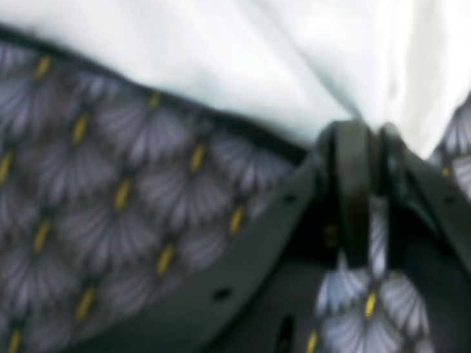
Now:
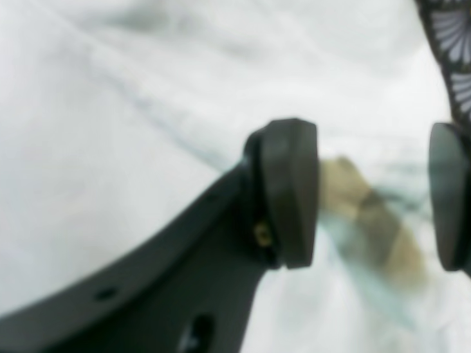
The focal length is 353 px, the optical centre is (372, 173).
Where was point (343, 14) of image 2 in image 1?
out of view
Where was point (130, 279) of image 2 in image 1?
on the gripper
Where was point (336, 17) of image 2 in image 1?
out of view
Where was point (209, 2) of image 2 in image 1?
out of view
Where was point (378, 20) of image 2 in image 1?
out of view
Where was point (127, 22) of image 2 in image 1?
out of view
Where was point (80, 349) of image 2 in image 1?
on the gripper
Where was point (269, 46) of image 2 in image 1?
out of view
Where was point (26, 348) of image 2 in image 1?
on the gripper
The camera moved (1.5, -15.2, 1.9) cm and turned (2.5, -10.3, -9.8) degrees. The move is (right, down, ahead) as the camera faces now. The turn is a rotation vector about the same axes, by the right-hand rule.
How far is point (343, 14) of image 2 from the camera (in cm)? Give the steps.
In image 1: out of view, so can't triangulate
Estimated depth ≈ 15.0 cm
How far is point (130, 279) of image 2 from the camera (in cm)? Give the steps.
In image 1: it moves with the camera, so can't triangulate
Estimated depth ≈ 5.7 cm
